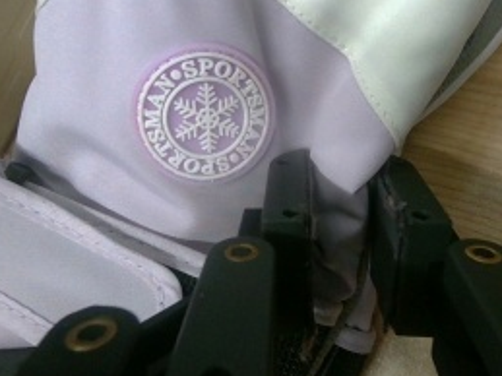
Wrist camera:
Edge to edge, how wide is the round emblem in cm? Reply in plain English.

About 2.8 centimeters, judging by the image.

